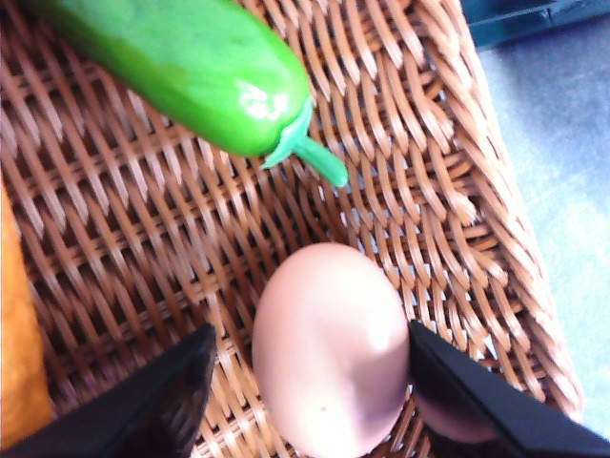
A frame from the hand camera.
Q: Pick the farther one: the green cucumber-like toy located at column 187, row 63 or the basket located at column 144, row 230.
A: basket
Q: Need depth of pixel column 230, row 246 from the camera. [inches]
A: 5.2
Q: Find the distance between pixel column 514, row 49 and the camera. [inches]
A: 8.0
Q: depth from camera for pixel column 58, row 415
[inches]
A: 4.5
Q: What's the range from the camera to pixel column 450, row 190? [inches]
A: 4.6
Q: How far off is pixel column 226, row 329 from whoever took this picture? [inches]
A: 5.2
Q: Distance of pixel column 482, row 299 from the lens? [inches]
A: 4.9
